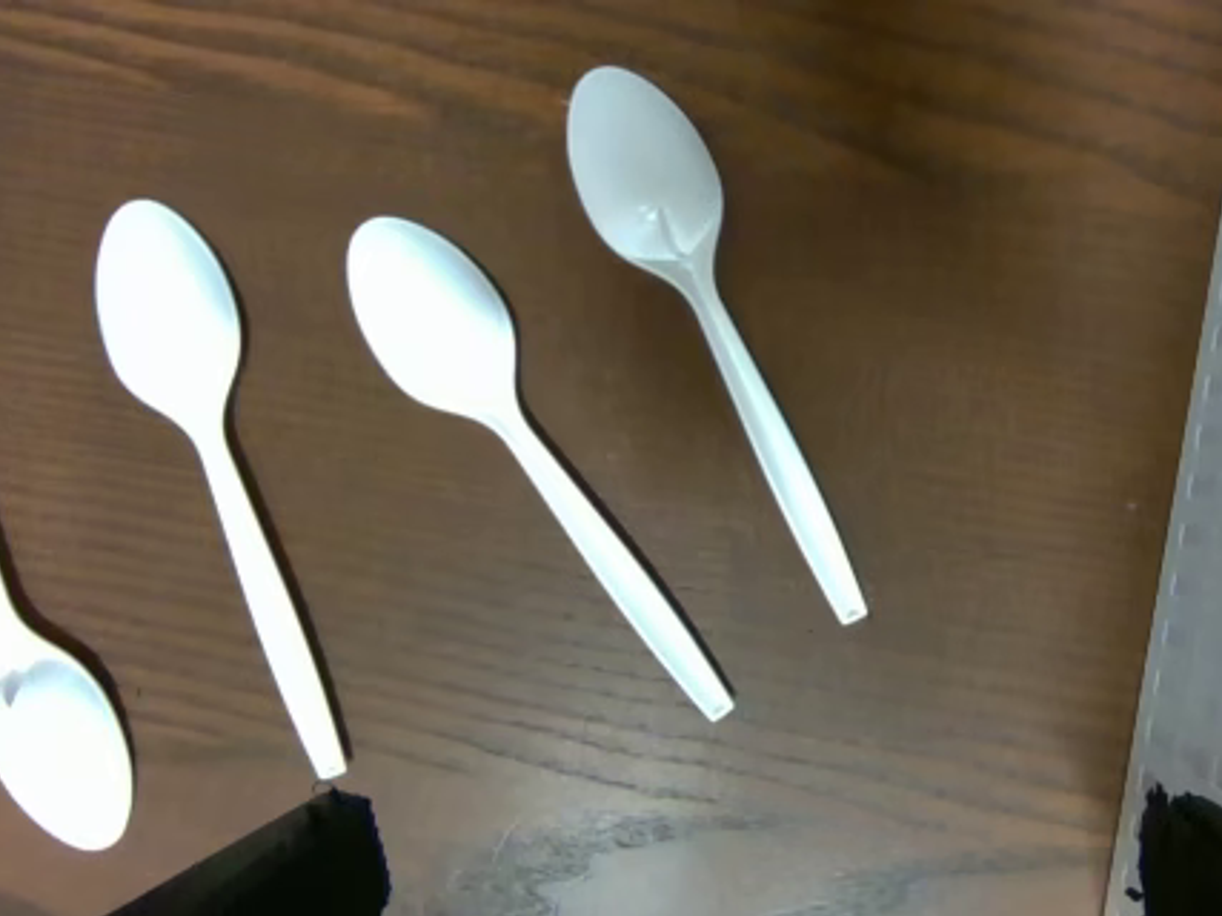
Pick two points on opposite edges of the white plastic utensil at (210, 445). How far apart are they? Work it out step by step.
Real size ≈ 16.8 cm
Edge pixels: (129, 201), (321, 777)
Size in the image = sqrt((321 - 129)^2 + (777 - 201)^2) = 607 px
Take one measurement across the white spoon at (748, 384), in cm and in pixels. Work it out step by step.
Real size ≈ 16.7 cm
Edge pixels: (593, 73), (863, 613)
Size in the image = sqrt((863 - 593)^2 + (613 - 73)^2) = 604 px
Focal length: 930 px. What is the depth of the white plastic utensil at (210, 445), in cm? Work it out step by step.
Distance from the camera = focal length * real size / size in the image = 930 * 16.8 / 607 = 25.7 cm
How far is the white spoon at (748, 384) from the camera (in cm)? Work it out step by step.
Distance from the camera = focal length * real size / size in the image = 930 * 16.7 / 604 = 25.7 cm
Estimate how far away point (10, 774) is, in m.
0.257
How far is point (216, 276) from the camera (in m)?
0.255
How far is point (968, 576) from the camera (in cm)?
26.2
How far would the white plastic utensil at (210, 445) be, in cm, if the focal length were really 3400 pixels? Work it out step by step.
Distance from the camera = focal length * real size / size in the image = 3400 * 16.8 / 607 = 94.1 cm
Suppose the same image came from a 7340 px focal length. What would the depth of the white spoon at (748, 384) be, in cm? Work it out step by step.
Distance from the camera = focal length * real size / size in the image = 7340 * 16.7 / 604 = 202.9 cm
